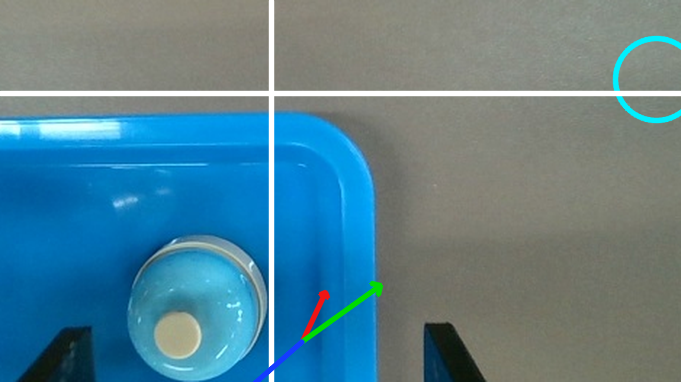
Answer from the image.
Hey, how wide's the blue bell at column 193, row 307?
Approx. 6.2 centimeters.

